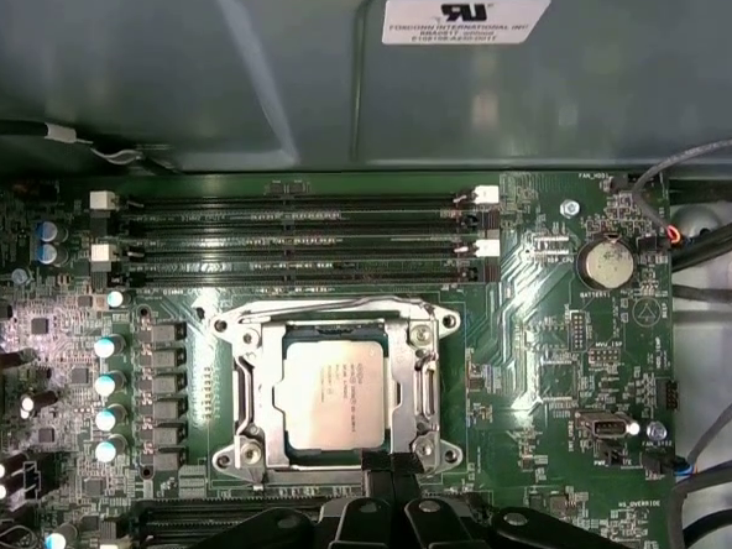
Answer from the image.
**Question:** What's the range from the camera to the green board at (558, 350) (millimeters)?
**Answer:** Looks like 205 millimeters.

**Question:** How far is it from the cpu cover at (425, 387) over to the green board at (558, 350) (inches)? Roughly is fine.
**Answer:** I'd say 2 inches.

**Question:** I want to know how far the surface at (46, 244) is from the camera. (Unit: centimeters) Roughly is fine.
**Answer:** It's 19 centimeters away.

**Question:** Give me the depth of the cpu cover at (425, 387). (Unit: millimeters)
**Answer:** It's about 196 millimeters away.

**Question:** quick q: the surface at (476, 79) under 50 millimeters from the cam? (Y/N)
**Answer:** N

